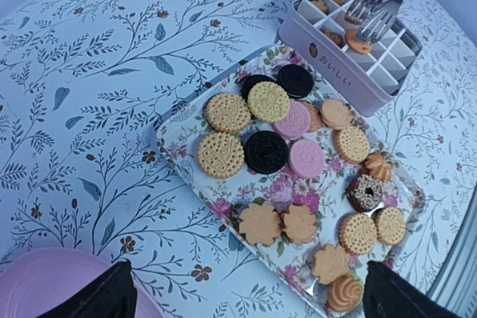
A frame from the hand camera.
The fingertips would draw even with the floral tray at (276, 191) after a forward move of 16.9 cm.
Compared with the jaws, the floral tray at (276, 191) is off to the right.
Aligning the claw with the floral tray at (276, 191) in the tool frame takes 2.9 cm to the right and 7.9 cm down.
